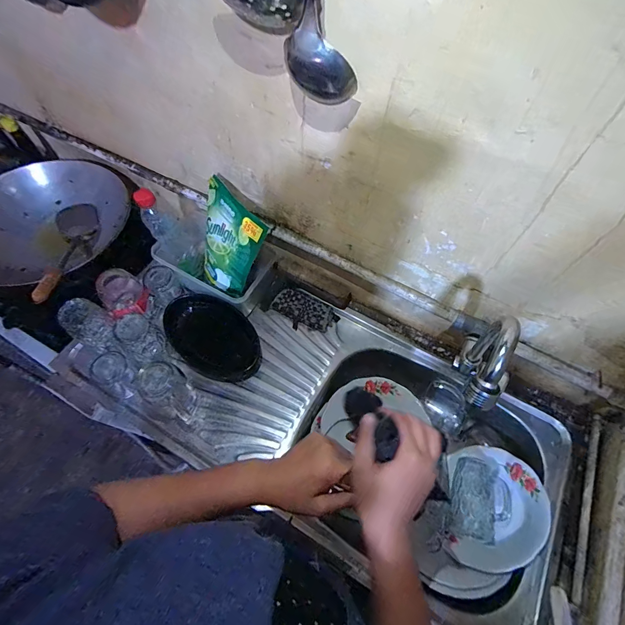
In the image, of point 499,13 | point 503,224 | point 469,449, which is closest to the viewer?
point 499,13

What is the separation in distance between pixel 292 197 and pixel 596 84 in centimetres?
43.8

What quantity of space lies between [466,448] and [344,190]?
1.884 feet

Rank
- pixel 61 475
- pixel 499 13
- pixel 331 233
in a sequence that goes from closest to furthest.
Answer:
pixel 499 13
pixel 331 233
pixel 61 475

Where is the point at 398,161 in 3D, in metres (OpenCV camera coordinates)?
(0.116, -0.204, 0.480)

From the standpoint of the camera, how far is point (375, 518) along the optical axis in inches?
13.69

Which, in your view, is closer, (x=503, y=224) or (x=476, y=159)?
(x=476, y=159)

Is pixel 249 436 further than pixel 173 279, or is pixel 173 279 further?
pixel 173 279

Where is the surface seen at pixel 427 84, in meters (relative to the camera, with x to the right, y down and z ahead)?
(0.125, -0.248, 0.386)

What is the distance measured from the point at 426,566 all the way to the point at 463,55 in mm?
724

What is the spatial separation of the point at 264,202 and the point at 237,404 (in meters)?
0.399

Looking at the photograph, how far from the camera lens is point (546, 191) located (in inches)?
16.05

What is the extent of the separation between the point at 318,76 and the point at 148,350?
53.2cm

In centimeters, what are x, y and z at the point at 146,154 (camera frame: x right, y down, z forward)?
(-37.1, -35.2, 79.3)

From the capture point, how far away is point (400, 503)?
0.348m

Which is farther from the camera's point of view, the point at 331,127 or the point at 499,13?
the point at 331,127

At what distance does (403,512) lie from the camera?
0.351 metres

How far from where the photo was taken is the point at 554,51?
31.5 cm

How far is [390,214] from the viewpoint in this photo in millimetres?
557

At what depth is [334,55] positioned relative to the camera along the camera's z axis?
0.379 meters

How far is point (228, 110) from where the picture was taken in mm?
556

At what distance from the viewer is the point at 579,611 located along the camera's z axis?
0.533m

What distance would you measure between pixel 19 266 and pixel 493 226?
1.145 meters
